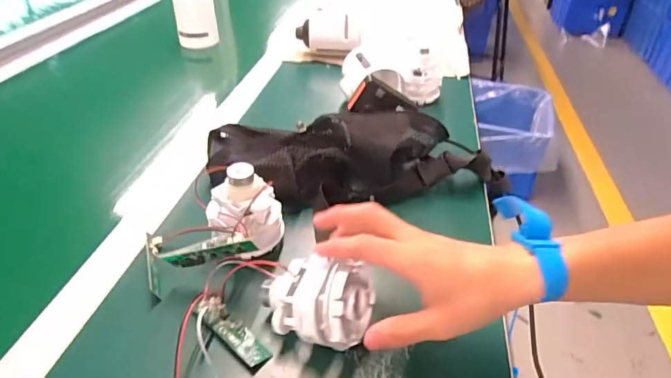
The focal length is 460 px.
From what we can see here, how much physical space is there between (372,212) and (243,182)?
12.5 cm

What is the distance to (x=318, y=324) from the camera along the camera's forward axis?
13.47 inches

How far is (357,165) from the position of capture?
1.684 feet

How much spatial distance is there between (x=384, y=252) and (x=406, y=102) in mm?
318

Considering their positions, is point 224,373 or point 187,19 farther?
point 187,19

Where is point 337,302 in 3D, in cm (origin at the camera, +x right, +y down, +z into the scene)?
(0.1, 8.2, 32.9)

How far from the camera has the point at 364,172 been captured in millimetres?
516

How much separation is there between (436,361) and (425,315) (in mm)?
66

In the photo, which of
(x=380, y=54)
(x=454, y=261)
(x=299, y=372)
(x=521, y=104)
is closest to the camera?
(x=454, y=261)

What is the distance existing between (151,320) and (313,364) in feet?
0.49

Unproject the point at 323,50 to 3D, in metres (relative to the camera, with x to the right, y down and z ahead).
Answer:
(-0.024, -0.270, 0.898)

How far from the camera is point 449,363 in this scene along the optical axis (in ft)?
1.16

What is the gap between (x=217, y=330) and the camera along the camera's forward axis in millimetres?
370

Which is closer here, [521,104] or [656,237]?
[656,237]

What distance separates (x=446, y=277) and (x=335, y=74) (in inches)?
23.92

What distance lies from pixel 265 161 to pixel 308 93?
359 mm

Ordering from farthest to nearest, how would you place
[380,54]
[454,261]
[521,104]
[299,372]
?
[521,104], [380,54], [299,372], [454,261]

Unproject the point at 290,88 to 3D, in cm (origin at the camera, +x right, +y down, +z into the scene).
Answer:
(-8.3, -18.6, 85.0)

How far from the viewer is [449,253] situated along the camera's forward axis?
0.32 metres

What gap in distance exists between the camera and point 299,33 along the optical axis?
90.0 centimetres

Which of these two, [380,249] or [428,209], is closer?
[380,249]

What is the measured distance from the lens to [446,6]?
1.41m

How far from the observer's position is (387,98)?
0.58 metres
